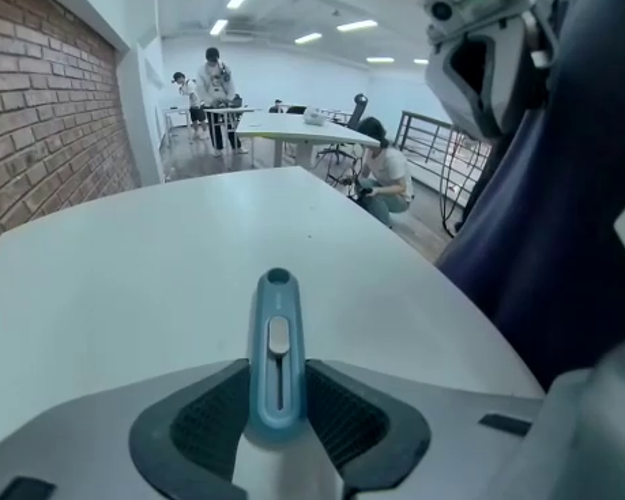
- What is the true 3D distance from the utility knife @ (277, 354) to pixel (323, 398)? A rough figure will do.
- 3 centimeters
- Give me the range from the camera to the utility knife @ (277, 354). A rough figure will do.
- 10 centimeters
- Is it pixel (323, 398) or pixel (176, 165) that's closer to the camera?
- pixel (323, 398)
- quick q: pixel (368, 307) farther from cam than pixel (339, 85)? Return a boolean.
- false
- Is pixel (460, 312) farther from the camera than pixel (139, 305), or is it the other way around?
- pixel (460, 312)
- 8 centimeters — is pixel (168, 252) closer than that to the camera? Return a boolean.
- false
